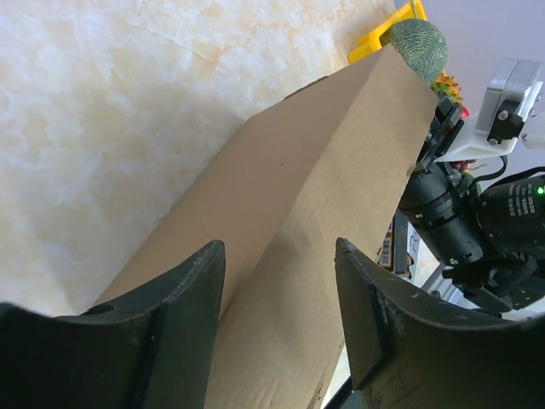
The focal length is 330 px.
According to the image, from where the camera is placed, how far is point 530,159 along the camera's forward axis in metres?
0.694

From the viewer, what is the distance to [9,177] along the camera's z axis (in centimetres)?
23.2

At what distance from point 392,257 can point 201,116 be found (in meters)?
0.344

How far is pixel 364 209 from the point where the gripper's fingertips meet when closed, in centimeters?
6.2

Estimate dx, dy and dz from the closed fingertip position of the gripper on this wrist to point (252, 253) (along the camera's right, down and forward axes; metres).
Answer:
(-0.012, 0.003, 0.003)

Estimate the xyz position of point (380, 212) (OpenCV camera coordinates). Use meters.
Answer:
(0.059, 0.004, 0.190)

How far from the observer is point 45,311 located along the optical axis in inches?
9.40

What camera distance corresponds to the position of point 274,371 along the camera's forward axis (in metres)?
0.138

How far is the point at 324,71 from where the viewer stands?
1.665 feet

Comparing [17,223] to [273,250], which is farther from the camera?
[17,223]

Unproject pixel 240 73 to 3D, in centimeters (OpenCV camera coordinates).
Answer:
(-4.3, -15.4, 39.0)

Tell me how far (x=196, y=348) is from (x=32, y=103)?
24.7cm

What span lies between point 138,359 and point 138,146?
0.269 m

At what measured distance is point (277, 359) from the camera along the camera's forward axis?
140 millimetres

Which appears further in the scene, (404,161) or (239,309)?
(404,161)

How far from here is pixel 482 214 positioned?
27.0cm

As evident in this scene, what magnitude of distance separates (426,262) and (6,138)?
2.278 ft

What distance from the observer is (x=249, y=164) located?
0.810 feet

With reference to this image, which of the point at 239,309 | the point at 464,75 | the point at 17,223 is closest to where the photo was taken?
the point at 239,309

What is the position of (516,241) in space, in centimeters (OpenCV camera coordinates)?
(18.5, 2.8, 25.4)

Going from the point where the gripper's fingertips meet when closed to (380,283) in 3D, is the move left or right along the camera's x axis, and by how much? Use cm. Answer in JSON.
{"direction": "right", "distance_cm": 2.8}

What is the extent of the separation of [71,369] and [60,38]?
303 millimetres

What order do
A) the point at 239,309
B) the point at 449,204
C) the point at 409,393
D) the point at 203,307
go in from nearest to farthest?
1. the point at 409,393
2. the point at 203,307
3. the point at 239,309
4. the point at 449,204

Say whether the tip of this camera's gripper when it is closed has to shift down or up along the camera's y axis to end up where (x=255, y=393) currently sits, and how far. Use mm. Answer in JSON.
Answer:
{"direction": "down", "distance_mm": 56}

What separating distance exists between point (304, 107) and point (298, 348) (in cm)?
17.6

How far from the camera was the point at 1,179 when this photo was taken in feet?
0.751

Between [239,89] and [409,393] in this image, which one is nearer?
[409,393]
